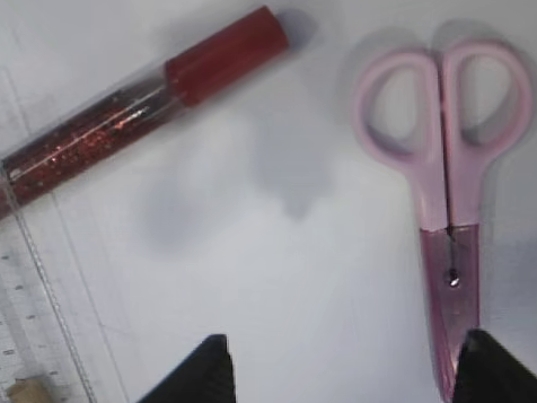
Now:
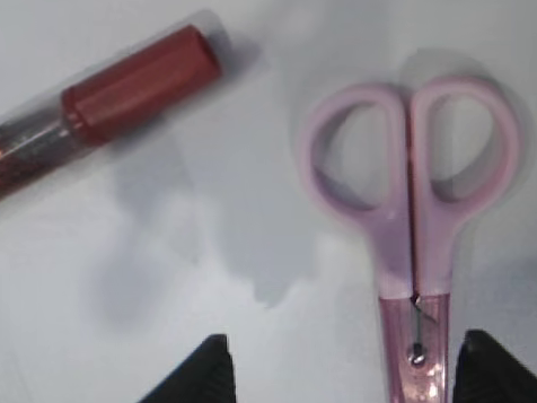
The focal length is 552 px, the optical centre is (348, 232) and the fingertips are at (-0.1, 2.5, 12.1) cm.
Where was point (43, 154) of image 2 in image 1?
[151, 113]
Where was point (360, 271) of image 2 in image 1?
[403, 207]
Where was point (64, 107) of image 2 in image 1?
[167, 75]
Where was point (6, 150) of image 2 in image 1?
[121, 110]
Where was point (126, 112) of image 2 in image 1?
[217, 77]
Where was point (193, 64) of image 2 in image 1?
[266, 38]
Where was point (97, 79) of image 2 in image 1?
[192, 52]
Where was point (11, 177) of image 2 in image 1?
[124, 133]
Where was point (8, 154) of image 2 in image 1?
[123, 113]
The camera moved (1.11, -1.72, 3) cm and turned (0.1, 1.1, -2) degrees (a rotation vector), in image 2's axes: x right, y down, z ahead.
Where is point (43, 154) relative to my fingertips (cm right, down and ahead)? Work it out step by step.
In image 1: (151, 113)
Lens distortion: small
With the camera's turn undone = (151, 113) rotated by (-0.1, -1.1, 2) degrees = (143, 106)
Shift in x = 143 − 43 = 100 px
Pixels from centre = 143 − 348 = -205 px
Depth = (focal length × move right − pixels from centre × move ahead) ÷ shift = (552 × 1.11 − (-205) × 3) ÷ 100 = (612.72 − (-615)) ÷ 100 = 1227.72 ÷ 100 = 12.3 cm
Right of the camera = (x − centre x) × depth ÷ focal length = (43 − 348) × 12.3 ÷ 552 = -6.8 cm
Down from the camera = (y − centre y) × depth ÷ focal length = (154 − 232) × 12.3 ÷ 552 = -1.7 cm
Offset = (right, down, depth) − fingertips = (-6.8, -1.7, 12.3) − (-0.1, 2.5, 12.1) = (-6.7, -4.2, 0.2) cm
Between the fingers? no
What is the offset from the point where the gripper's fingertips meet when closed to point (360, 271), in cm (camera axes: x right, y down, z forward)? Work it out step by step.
In image 1: (403, 207)
Lens distortion: small
With the camera's turn undone = (403, 207) rotated by (-0.1, -1.1, 2) degrees = (393, 210)
Shift in y = 210 − 271 = -61 px
Pixels from centre = 210 − 232 = -22 px
Depth = (focal length × move down − pixels from centre × move ahead) ÷ shift = (552 × (-1.72) − (-22) × 3) ÷ (-61) = (-949.44 − (-66)) ÷ (-61) = -883.44 ÷ (-61) = 14.5 cm
Right of the camera = (x − centre x) × depth ÷ focal length = (360 − 348) × 14.5 ÷ 552 = 0.3 cm
Down from the camera = (y − centre y) × depth ÷ focal length = (271 − 232) × 14.5 ÷ 552 = 1.0 cm
Offset = (right, down, depth) − fingertips = (0.3, 1.0, 14.5) − (-0.1, 2.5, 12.1) = (0.4, -1.5, 2.4) cm
Between the fingers? no
